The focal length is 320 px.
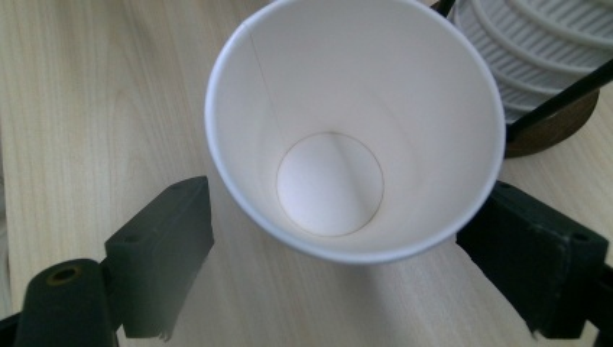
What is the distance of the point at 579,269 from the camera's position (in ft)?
0.202

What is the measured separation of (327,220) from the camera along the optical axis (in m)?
0.165

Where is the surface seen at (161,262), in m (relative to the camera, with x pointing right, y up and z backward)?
(-0.030, -0.019, -0.066)

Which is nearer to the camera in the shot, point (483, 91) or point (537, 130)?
point (483, 91)

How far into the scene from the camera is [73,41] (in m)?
0.195

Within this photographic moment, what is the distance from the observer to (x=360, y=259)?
74 mm

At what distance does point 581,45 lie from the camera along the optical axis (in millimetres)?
110

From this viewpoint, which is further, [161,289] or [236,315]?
[236,315]

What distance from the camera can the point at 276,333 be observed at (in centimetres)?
15.1

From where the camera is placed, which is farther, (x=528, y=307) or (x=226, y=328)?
(x=226, y=328)

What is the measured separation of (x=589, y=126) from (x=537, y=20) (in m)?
0.109

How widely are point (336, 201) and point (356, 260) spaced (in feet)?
0.307

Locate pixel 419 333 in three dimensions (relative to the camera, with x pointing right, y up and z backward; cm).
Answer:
(5.5, -7.8, -15.1)

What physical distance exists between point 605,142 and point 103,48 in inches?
11.87

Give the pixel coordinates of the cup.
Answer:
(340, 130)

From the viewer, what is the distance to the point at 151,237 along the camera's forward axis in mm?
64

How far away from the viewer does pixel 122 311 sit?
0.214ft

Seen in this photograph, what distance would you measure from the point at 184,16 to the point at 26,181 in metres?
0.133
